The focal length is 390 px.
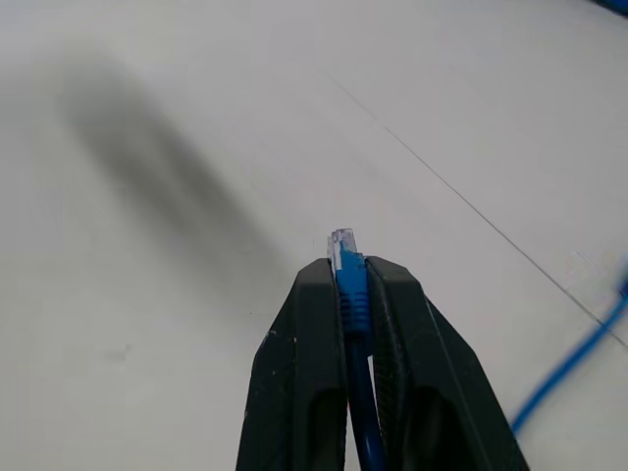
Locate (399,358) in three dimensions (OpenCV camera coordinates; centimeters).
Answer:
(1.5, 2.1, 6.5)

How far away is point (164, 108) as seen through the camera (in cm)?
32.4

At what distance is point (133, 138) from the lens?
12.02 inches

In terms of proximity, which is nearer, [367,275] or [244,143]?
[367,275]

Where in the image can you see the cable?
(352, 288)

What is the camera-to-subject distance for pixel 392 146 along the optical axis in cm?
30.6

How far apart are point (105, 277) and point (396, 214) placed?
0.636 feet

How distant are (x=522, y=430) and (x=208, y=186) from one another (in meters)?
0.24

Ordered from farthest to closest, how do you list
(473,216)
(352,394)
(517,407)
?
(473,216)
(517,407)
(352,394)

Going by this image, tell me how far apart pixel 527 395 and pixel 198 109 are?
30.7cm

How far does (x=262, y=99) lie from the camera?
1.086 feet

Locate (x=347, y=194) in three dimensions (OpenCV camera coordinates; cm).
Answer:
(2.8, -2.9, 27.9)

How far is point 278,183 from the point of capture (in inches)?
11.11

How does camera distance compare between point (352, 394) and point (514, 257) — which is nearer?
point (352, 394)

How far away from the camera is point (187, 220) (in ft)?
0.86

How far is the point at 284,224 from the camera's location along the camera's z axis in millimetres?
262

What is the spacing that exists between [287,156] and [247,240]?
0.265ft

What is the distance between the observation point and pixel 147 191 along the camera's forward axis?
276 millimetres
